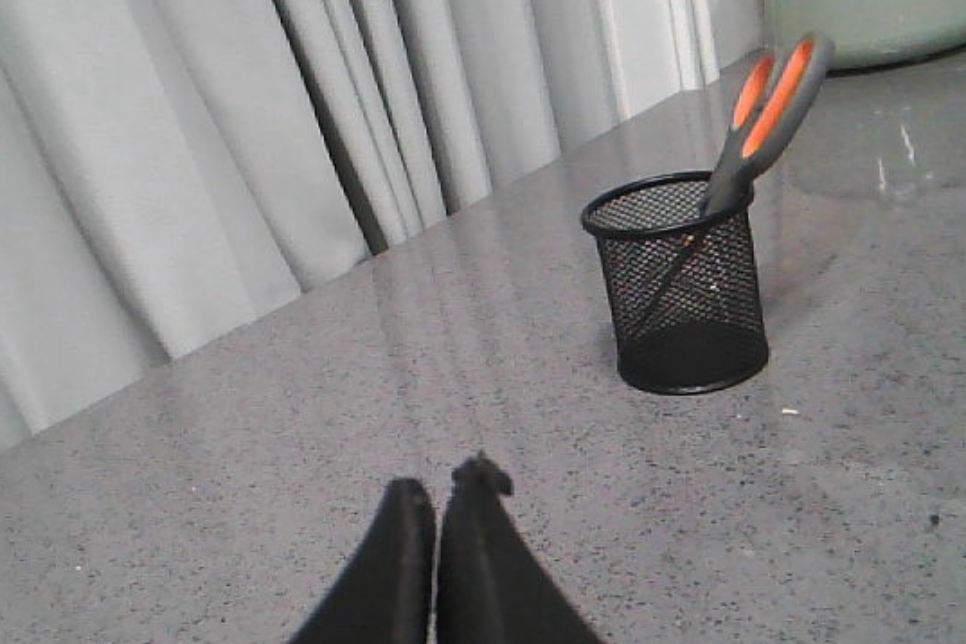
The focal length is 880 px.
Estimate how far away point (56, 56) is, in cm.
61.7
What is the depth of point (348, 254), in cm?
84.8
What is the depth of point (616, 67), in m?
1.068
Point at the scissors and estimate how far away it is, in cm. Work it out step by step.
Pixel: (779, 92)
Edge pixels: (719, 211), (808, 34)
Size in the image = sqrt((808 - 719)**2 + (211 - 34)**2) = 198 px
Actual size ~ 9.9 cm
Distance = focal length * actual size / size in the image = 880 * 9.9 / 198 = 44.0 cm
